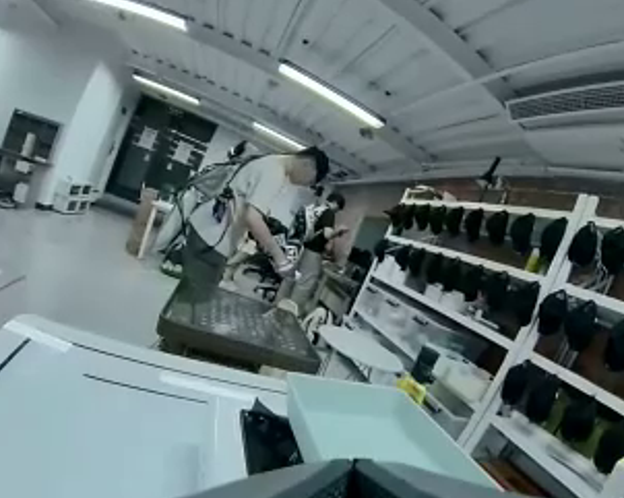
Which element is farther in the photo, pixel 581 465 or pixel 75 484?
pixel 581 465

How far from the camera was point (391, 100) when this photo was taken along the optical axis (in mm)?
3546

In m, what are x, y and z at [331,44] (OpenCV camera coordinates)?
(0.160, -2.073, 2.983)

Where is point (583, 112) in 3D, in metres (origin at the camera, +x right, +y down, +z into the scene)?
(1.722, -0.987, 1.598)

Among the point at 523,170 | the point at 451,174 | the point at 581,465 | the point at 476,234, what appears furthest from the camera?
the point at 451,174

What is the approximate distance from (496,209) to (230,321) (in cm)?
198.2

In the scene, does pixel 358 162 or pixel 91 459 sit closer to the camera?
pixel 91 459

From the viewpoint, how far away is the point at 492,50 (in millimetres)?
2030

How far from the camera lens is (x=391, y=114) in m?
3.632

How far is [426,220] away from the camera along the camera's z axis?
2.798 metres

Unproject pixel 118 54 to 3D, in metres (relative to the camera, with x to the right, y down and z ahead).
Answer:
(-3.167, -3.290, 4.559)

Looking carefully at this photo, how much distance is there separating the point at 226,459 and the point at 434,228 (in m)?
2.717

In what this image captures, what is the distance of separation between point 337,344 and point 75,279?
2662 millimetres

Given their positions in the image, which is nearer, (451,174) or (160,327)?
(160,327)

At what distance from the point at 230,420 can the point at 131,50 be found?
619.3 cm

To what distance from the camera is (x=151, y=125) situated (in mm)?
5198

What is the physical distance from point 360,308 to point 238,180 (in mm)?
2073

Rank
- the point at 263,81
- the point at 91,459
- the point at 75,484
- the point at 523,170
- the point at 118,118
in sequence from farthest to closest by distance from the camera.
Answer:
1. the point at 118,118
2. the point at 263,81
3. the point at 523,170
4. the point at 91,459
5. the point at 75,484

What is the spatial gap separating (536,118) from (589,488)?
7.871 ft

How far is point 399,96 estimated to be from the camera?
11.046 ft

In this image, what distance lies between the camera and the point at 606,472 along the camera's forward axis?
2.558 feet

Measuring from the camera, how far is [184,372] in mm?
498

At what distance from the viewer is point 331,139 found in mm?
5318
